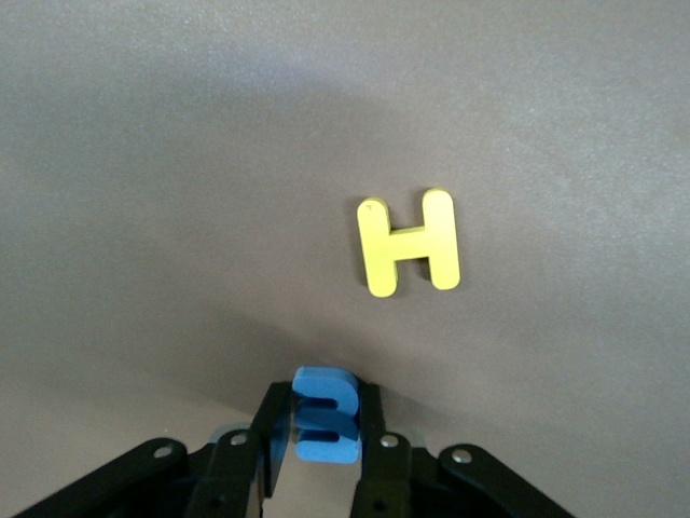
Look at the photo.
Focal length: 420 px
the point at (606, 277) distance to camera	133 mm
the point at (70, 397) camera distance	168 mm
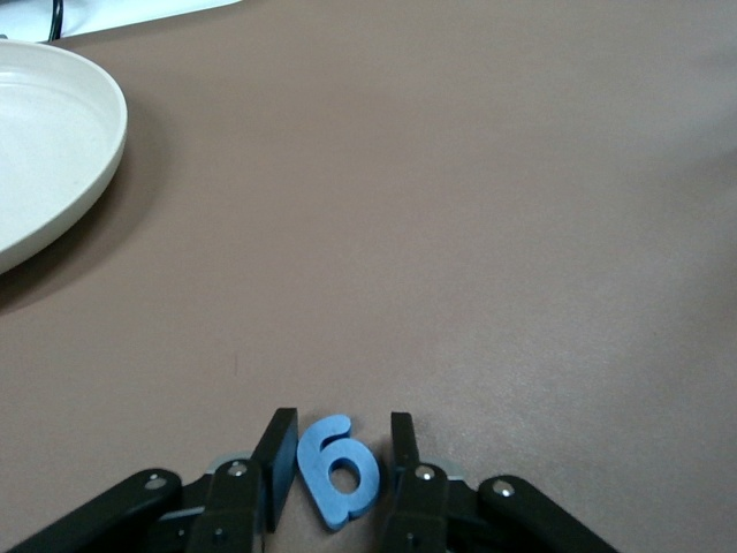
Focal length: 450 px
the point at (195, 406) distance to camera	168 mm
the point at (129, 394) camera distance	169 mm
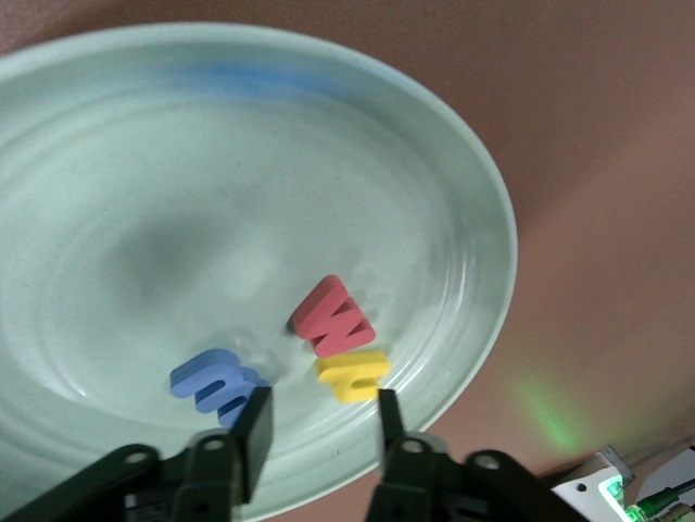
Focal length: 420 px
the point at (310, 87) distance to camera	106 mm
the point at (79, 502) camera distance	91 mm
